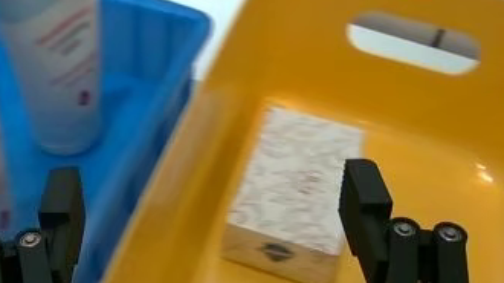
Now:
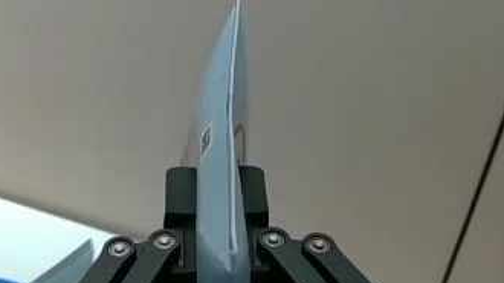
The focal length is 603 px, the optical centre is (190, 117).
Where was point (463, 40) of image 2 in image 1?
out of view
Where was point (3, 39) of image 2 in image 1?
out of view
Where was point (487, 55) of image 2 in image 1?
out of view
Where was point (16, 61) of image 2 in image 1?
out of view
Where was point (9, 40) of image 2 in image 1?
out of view
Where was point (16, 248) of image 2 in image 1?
out of view
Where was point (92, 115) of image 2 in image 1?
out of view
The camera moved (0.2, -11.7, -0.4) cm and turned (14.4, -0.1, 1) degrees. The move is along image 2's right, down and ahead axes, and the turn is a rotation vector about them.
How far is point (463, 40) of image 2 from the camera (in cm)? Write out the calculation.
Match in image 1: out of view, so can't triangulate
Estimated depth ≈ 37.6 cm
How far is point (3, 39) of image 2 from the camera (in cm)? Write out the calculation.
Match in image 1: out of view, so can't triangulate
Estimated depth ≈ 50.5 cm
